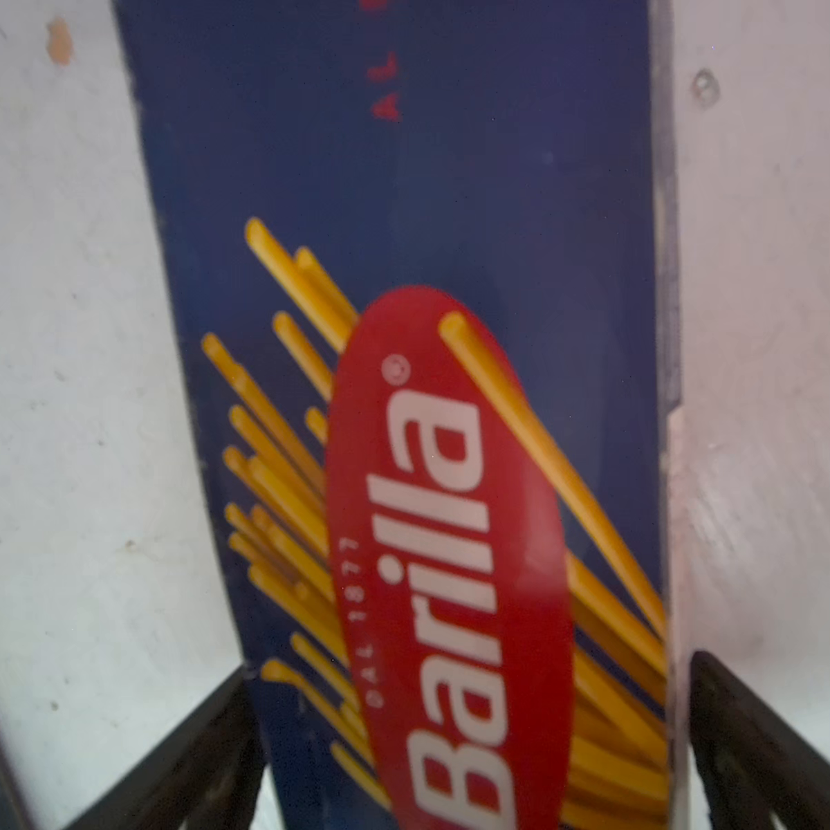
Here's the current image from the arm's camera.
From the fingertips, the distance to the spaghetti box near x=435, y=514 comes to 50 millimeters.
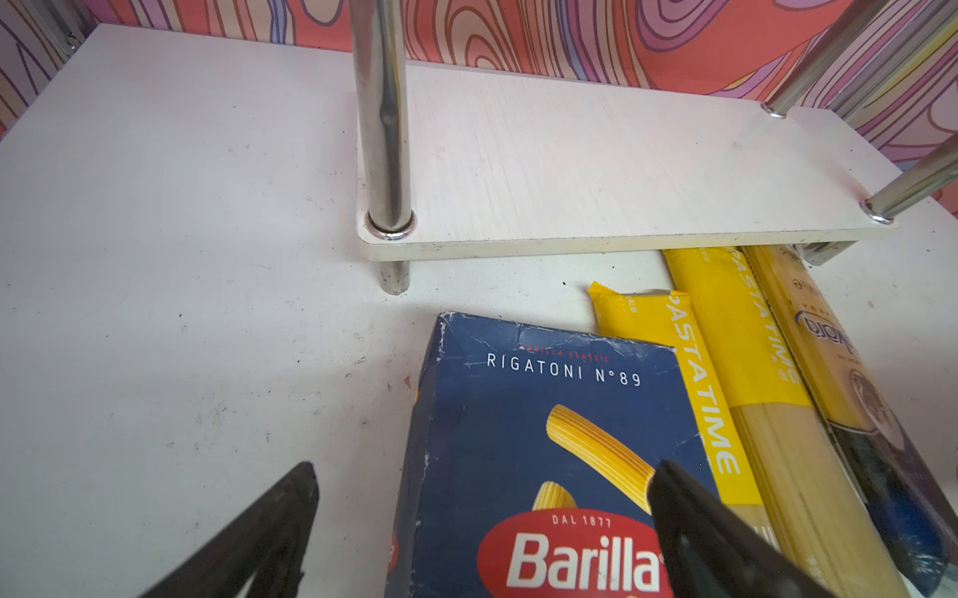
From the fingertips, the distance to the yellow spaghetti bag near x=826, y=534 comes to 245 millimeters.
